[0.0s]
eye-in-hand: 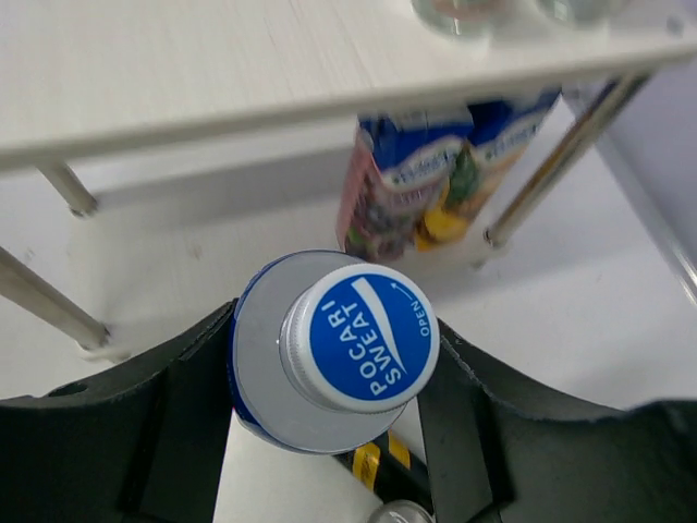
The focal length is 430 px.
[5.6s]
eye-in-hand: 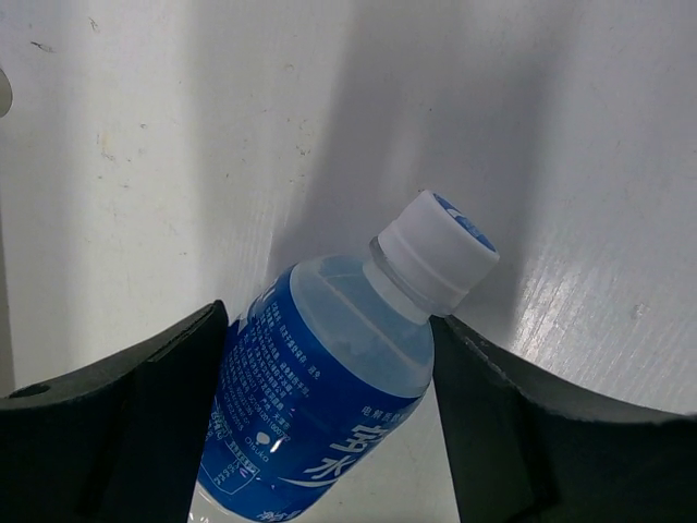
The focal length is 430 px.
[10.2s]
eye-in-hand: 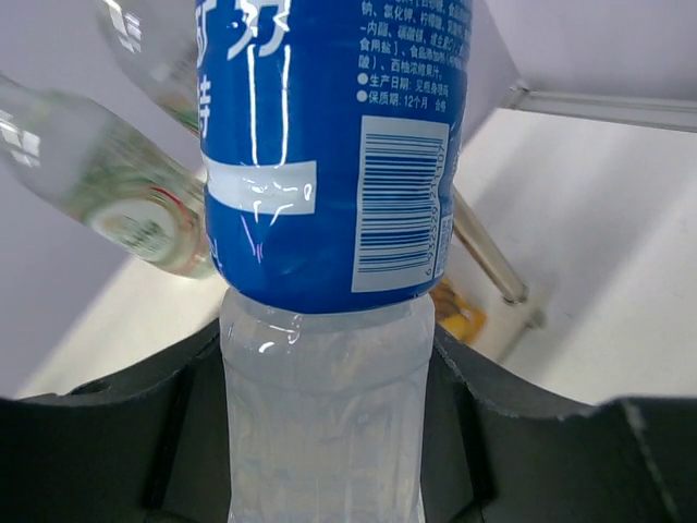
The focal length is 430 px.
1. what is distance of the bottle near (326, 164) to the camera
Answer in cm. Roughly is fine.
8
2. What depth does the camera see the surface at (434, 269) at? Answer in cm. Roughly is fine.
9
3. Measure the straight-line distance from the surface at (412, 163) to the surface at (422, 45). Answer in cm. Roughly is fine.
2
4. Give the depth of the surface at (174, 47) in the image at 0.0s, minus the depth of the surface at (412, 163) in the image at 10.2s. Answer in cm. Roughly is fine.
14
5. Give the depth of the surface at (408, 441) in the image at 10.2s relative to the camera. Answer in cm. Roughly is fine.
10
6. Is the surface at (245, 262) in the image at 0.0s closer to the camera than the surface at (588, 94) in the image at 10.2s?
yes
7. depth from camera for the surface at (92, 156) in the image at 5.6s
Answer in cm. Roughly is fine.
18
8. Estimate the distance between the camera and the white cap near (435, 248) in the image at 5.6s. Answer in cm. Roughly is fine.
11
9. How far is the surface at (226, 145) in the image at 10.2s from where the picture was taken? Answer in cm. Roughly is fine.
8
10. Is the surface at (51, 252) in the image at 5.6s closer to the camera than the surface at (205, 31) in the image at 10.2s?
no
